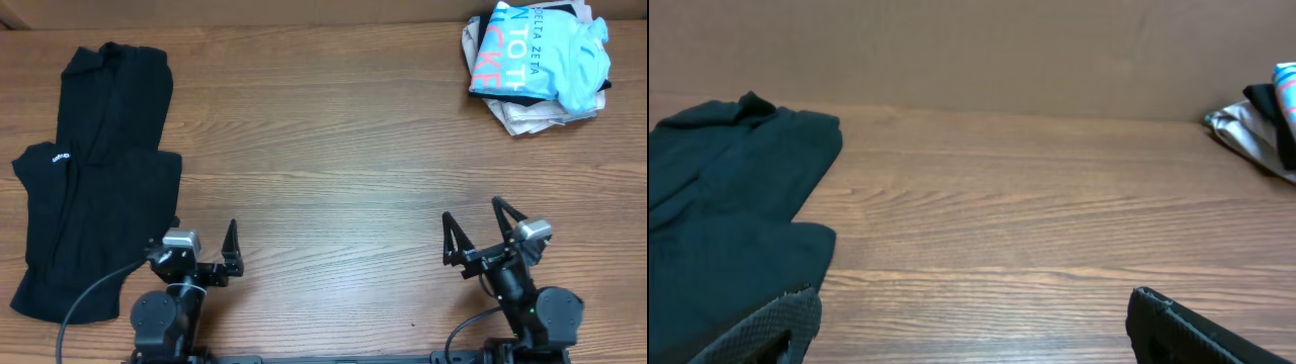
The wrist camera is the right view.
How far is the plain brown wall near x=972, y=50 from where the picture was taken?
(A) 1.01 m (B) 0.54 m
B
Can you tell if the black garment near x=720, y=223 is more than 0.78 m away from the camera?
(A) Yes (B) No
B
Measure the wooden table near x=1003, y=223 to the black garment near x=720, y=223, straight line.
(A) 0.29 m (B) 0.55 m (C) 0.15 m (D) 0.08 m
A
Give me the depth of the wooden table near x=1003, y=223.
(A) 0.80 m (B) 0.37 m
B
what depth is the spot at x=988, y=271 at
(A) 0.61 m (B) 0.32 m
B
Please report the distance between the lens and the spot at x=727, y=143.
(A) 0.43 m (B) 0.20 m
A
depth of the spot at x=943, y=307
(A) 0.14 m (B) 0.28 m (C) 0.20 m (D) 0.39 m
B
